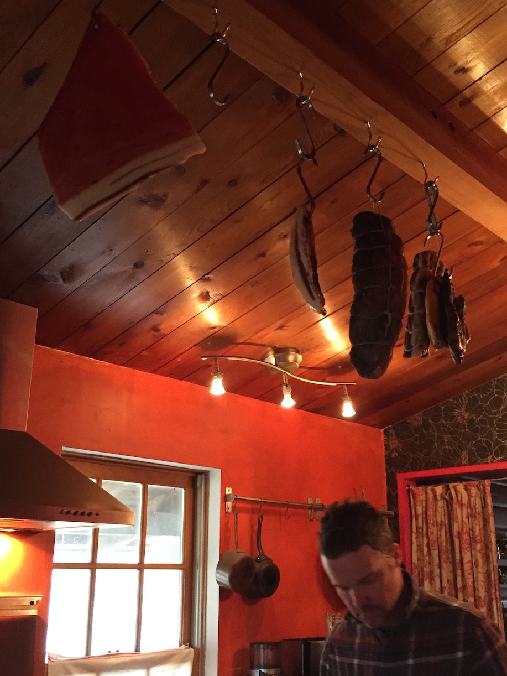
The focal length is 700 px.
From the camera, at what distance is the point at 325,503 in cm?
428

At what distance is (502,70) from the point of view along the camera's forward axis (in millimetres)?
2268

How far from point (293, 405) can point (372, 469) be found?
1.23 m

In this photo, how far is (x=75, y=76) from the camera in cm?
133

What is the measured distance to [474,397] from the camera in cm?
460

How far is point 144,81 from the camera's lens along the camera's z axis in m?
1.30

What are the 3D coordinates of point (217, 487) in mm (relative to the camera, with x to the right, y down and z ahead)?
(-194, 799, 3707)

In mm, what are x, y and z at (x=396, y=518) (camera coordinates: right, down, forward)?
(989, 1244, 4738)

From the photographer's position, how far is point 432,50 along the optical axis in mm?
2173

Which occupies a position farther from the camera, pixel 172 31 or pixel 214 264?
pixel 214 264

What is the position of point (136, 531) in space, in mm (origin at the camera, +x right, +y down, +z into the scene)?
(-586, 976, 3502)

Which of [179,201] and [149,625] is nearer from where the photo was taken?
[179,201]

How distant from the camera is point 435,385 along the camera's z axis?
14.6 feet

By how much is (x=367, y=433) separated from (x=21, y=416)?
103 inches

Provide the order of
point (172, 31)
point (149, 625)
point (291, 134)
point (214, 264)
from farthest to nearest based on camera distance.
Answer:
point (149, 625) > point (214, 264) > point (291, 134) > point (172, 31)

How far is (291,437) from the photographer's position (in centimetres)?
419

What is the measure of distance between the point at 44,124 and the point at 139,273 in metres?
1.47

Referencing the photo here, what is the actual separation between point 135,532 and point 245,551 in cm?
61

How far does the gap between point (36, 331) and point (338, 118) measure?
5.48ft

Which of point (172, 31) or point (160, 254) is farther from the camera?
point (160, 254)

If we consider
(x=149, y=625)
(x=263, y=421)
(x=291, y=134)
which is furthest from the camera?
(x=263, y=421)

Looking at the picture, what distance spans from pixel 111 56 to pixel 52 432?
2.07m

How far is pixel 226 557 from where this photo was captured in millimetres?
3509
